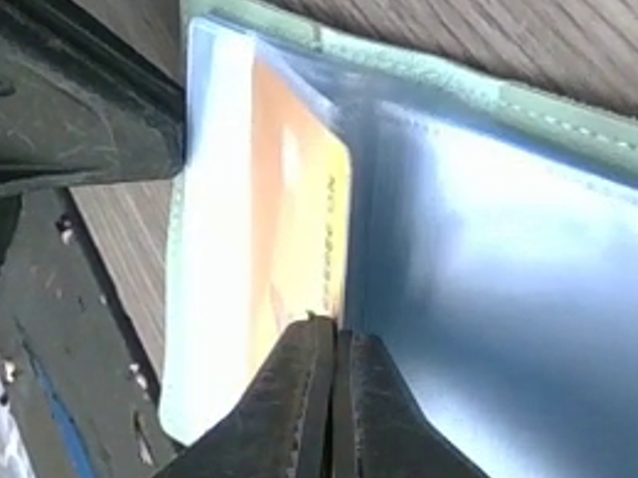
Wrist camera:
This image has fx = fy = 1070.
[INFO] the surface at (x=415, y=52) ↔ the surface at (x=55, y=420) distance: 21.8 centimeters
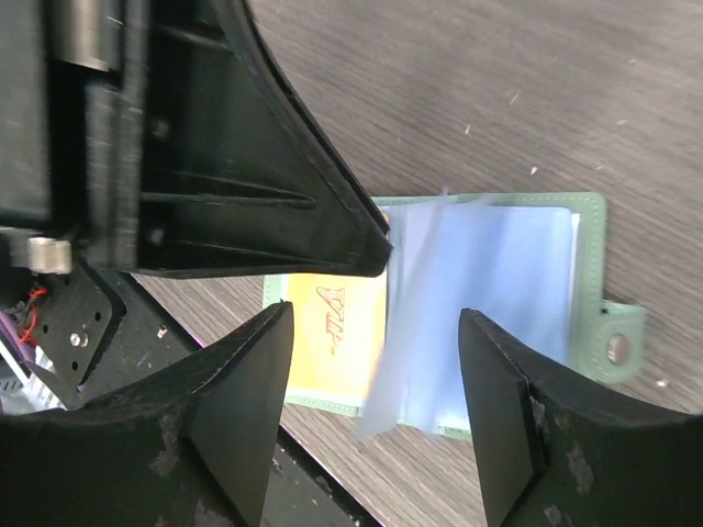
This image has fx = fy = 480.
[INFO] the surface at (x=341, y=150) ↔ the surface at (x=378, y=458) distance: 15.0 centimeters
